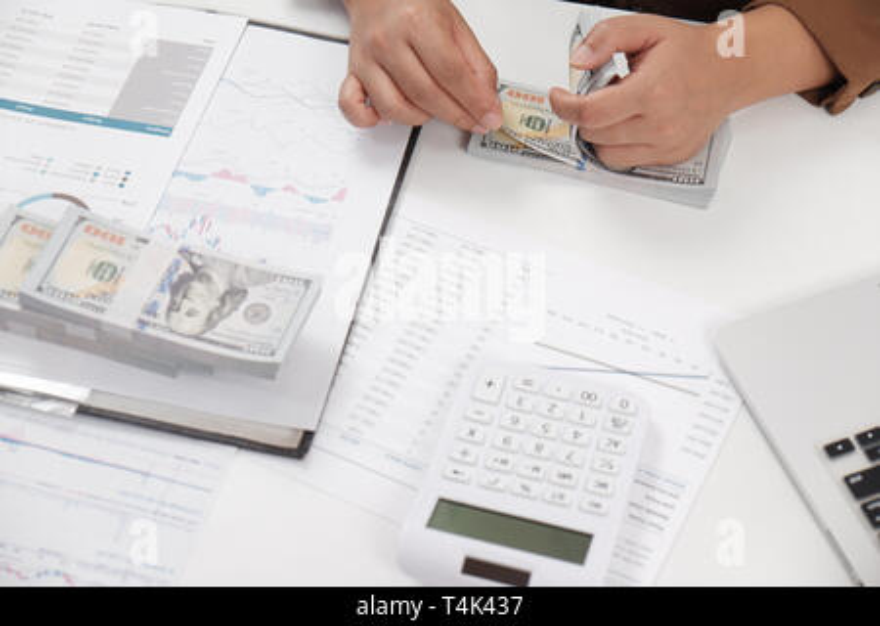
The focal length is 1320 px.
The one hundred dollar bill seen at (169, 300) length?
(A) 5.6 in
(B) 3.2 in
A

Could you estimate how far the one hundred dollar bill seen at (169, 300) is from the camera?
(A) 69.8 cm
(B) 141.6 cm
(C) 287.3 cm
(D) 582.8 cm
A

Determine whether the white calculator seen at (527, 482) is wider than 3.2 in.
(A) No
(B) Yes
B

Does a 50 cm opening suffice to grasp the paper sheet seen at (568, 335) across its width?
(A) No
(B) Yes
B

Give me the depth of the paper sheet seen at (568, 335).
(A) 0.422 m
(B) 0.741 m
B

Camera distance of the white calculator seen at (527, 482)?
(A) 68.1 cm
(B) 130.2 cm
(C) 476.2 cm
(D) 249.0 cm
A

